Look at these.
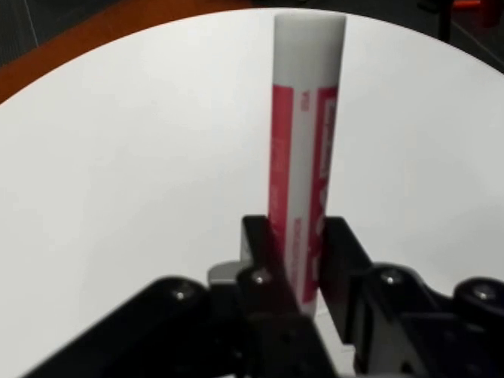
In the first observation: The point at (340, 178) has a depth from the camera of 394 mm.
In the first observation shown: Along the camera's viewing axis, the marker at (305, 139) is 148 mm out.
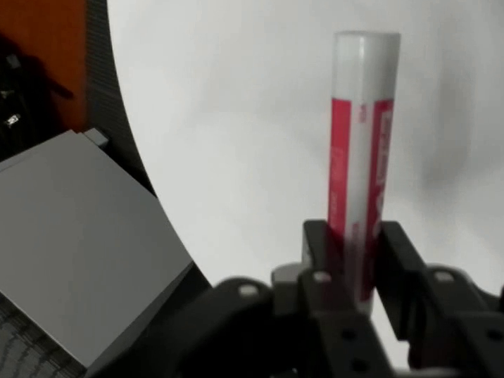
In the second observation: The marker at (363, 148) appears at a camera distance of 149 mm.
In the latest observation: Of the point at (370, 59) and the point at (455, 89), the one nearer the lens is the point at (370, 59).
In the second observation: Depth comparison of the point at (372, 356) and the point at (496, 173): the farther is the point at (496, 173).
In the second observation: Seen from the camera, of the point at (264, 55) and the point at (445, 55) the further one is the point at (264, 55).
